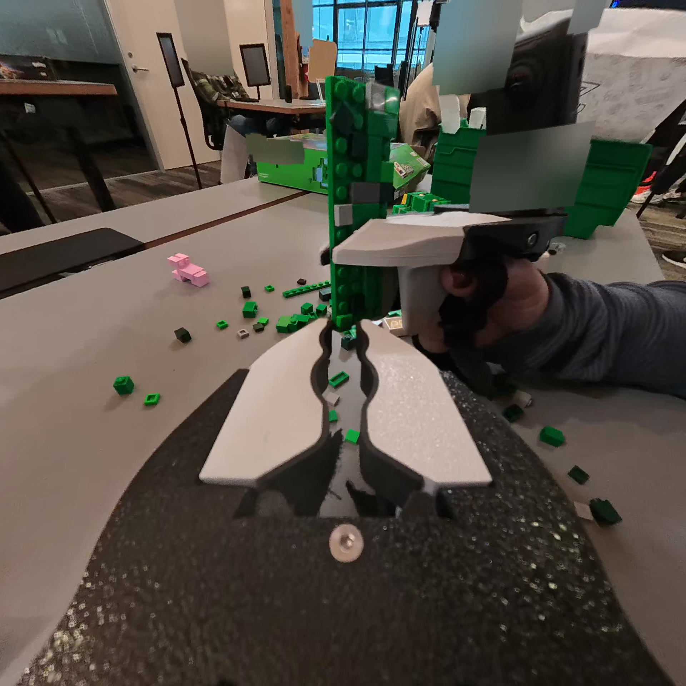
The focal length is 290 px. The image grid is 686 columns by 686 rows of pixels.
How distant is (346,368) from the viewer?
0.231 metres

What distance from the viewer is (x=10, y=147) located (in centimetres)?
173.8

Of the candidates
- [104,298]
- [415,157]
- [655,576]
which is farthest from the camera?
[415,157]

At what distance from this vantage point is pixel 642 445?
0.190 m

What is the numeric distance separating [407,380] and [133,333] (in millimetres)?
259

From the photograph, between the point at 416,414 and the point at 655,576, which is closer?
the point at 416,414

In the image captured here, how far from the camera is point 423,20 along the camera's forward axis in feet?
12.426

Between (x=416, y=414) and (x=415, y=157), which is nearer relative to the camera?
(x=416, y=414)

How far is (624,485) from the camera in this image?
0.170 metres

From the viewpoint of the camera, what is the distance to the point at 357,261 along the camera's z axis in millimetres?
119

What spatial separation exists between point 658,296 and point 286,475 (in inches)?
10.21

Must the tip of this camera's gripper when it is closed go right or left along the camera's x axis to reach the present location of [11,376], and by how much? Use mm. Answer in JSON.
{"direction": "left", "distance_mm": 241}

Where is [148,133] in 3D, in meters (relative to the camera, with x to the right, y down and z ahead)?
(-2.090, -2.251, 3.092)

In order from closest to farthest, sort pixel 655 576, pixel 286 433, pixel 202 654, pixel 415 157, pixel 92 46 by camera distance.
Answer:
pixel 202 654 < pixel 286 433 < pixel 655 576 < pixel 415 157 < pixel 92 46

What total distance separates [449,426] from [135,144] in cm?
446.9

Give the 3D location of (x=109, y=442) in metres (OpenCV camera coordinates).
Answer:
(-0.142, 0.061, 0.176)

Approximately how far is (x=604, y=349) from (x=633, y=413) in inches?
2.75

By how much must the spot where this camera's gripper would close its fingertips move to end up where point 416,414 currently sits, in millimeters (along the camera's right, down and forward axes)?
(20, 29, -65)

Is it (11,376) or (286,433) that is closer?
(286,433)

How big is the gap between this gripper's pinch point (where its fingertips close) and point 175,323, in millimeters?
193

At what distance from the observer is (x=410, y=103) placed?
1.752m

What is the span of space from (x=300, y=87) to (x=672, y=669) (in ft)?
13.289

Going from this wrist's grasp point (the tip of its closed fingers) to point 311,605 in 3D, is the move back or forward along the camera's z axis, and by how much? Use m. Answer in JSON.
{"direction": "back", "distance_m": 0.101}

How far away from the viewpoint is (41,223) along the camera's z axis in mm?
1481

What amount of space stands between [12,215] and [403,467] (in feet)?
7.175

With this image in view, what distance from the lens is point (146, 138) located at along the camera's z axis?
3157mm

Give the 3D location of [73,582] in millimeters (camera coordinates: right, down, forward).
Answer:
(-119, 105, 127)
